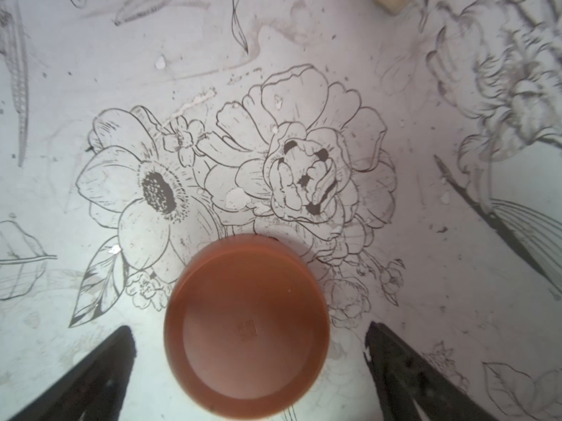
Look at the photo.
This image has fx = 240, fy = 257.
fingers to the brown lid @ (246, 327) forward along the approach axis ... 1.8 centimeters
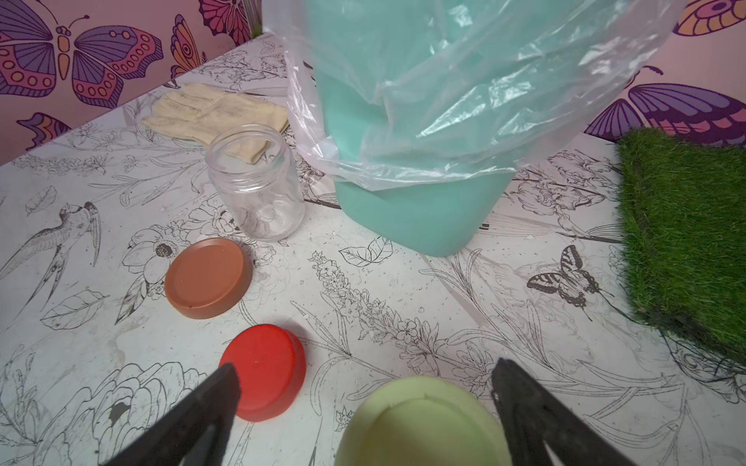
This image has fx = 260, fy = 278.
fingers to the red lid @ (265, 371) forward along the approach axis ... 8.3 centimeters
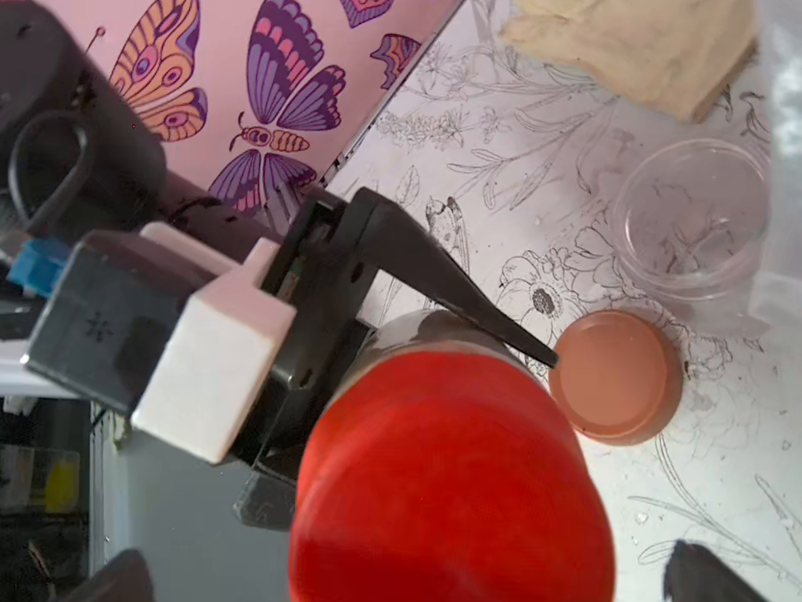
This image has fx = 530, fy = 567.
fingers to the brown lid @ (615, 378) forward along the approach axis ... 22.0 centimeters
